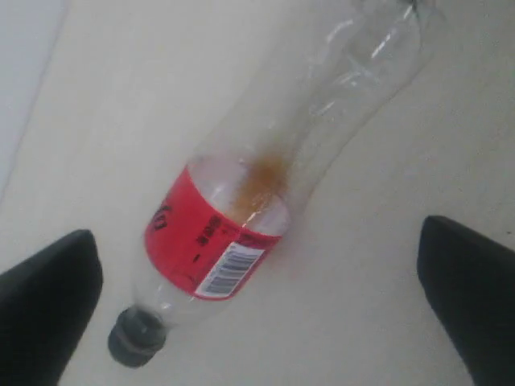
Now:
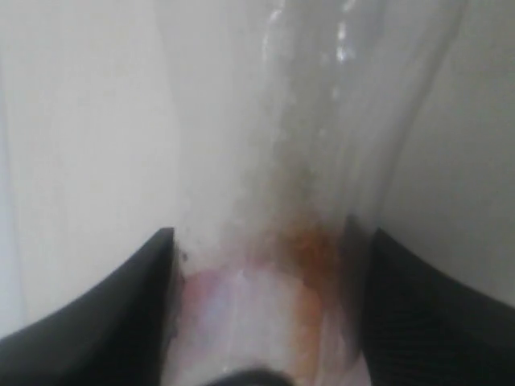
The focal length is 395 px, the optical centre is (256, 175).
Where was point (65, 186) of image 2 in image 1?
[112, 120]
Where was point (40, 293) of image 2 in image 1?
[47, 201]
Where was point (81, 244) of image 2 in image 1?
[110, 166]
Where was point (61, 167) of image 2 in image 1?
[113, 106]
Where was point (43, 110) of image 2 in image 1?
[111, 61]
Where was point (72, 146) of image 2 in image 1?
[131, 93]
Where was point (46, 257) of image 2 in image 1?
[67, 173]
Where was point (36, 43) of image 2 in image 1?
[124, 13]
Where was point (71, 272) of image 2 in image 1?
[90, 187]
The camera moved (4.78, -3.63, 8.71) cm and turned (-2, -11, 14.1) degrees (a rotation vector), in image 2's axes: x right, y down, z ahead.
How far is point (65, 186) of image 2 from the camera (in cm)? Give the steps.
Same point in image 1: (112, 120)
Lens distortion: small
With the camera's turn undone = (112, 120) rotated by (2, 11, -14.1) degrees = (182, 135)
Shift in x = 182 - 65 = 117 px
Pixels from centre = 182 - 256 = -74 px
Depth = (focal length · move right - pixels from centre · move ahead) / shift = (395 · 4.78 - (-74) · 8.71) / 117 = (1888.1 - (-644.54)) / 117 = 2532.64 / 117 = 21.6 cm
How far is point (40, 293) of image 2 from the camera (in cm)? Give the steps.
Same point in image 1: (47, 201)
Lens distortion: small
With the camera's turn undone = (47, 201) rotated by (2, 11, -14.1) degrees = (146, 223)
Shift in x = 146 - 40 = 106 px
Pixels from centre = 146 - 256 = -110 px
Depth = (focal length · move right - pixels from centre · move ahead) / shift = (395 · 4.78 - (-110) · 8.71) / 106 = (1888.1 - (-958.1)) / 106 = 2846.2 / 106 = 26.9 cm
